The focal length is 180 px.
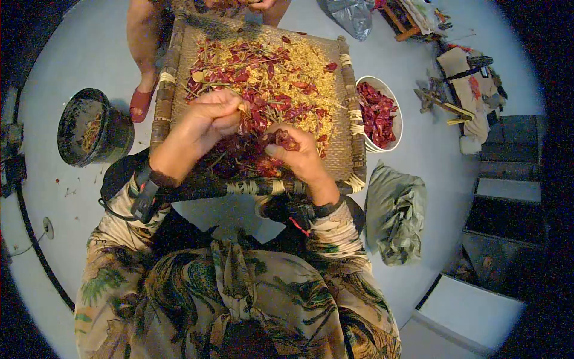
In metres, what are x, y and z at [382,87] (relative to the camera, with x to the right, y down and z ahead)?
(0.454, -0.382, 0.611)

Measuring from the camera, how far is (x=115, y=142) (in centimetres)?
54.8

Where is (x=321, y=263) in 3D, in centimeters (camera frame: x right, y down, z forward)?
(9.1, 16.9, 32.8)

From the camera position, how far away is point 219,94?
9.64 inches

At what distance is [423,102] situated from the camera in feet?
3.926

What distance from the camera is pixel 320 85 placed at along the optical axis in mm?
538

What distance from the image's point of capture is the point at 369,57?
109.0 centimetres

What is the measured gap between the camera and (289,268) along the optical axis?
248mm

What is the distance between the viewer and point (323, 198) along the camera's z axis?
31.7 centimetres

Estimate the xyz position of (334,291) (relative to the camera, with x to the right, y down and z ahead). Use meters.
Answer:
(0.088, 0.168, 0.225)

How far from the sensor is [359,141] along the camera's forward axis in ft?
1.653

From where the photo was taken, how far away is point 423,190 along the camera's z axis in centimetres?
81.7
